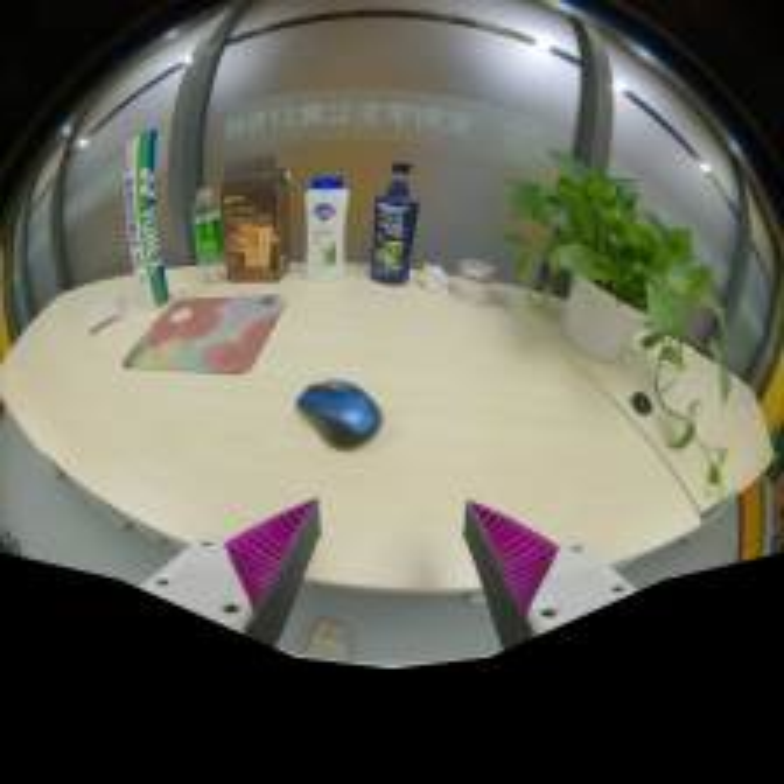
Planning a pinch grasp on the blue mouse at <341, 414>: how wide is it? about 0.054 metres
